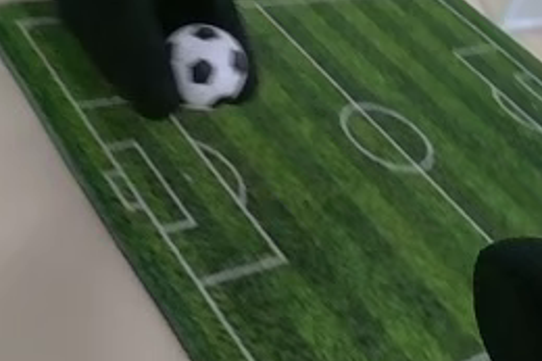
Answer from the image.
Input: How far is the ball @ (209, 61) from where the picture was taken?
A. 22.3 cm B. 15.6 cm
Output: A
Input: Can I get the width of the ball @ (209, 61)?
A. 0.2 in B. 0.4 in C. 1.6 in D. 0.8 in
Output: D
